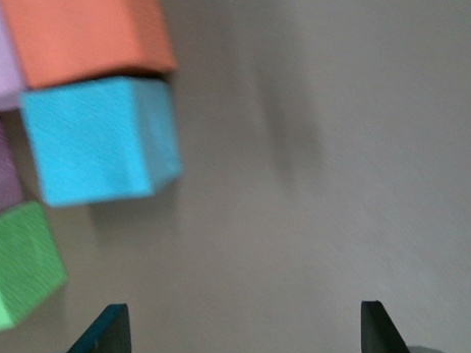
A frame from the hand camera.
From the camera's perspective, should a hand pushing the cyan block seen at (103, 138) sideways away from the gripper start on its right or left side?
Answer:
Right
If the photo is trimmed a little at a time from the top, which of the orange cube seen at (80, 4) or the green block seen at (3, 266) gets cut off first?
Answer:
The orange cube
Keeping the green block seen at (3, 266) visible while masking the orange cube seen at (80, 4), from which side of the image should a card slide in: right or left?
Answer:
Right
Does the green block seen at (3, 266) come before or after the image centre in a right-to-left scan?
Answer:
After
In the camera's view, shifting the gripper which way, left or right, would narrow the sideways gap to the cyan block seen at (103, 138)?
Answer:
Left
